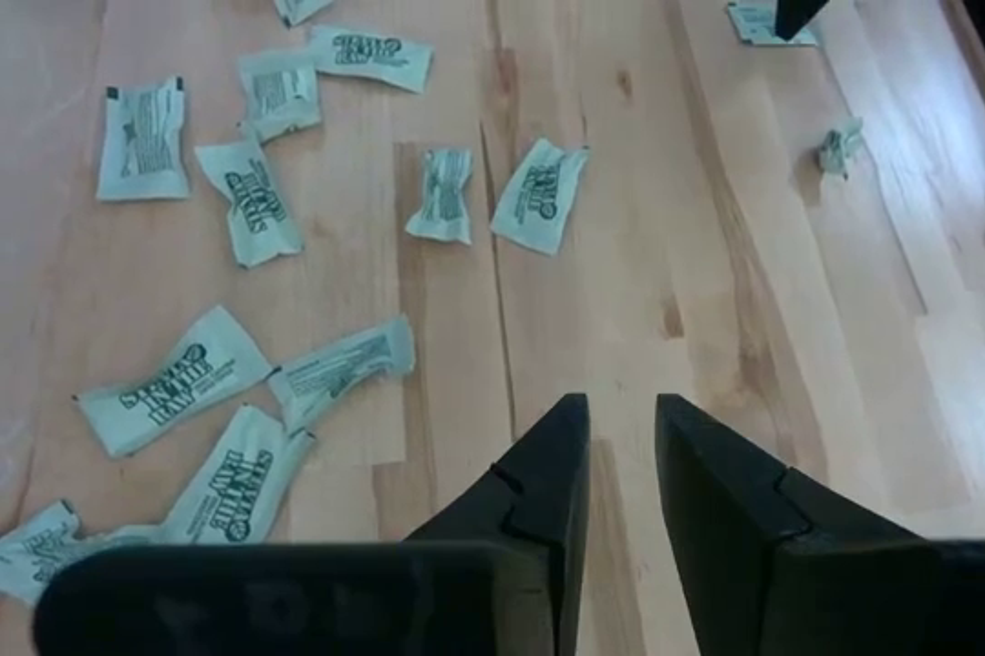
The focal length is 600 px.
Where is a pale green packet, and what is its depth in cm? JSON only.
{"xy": [373, 352], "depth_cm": 25.0}
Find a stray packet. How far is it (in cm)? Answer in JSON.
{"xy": [214, 365], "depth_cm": 23.5}
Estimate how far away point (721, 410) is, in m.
0.276
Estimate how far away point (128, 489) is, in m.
0.216
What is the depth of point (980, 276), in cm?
33.8
